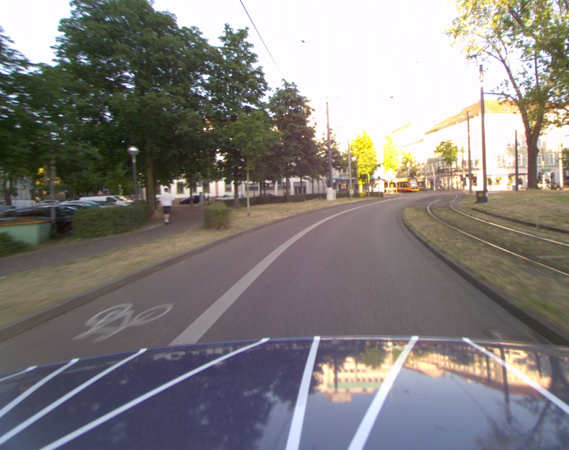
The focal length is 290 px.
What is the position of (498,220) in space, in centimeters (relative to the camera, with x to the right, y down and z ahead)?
(884, -16, 1098)

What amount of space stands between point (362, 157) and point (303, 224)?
28.3 meters

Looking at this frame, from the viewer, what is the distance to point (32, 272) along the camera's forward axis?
7.44 meters

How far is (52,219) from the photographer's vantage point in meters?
13.2

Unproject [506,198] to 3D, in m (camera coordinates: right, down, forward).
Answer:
(15.76, -1.83, 18.65)

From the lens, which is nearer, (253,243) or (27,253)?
(253,243)

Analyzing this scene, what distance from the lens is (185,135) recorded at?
1509cm

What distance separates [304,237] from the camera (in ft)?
32.7

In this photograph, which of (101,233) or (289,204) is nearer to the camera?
(101,233)

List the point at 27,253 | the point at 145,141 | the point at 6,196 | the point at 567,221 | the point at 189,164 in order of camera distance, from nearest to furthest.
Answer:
the point at 567,221, the point at 27,253, the point at 145,141, the point at 189,164, the point at 6,196

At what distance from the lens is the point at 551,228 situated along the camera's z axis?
784cm

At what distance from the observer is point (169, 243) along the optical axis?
954cm

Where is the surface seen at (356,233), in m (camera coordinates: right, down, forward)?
(2.67, 0.29, 10.36)

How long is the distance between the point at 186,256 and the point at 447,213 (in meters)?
13.9

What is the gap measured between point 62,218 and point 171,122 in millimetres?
6121

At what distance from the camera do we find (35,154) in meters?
9.93

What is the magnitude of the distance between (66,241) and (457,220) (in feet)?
51.9

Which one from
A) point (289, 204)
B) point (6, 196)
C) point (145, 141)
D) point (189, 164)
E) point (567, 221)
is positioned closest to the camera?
point (567, 221)

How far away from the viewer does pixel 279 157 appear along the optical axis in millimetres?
25908

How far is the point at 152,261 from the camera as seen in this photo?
7359mm

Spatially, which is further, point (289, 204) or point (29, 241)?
point (289, 204)

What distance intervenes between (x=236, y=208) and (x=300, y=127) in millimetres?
9749

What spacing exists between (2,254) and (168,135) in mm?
8889
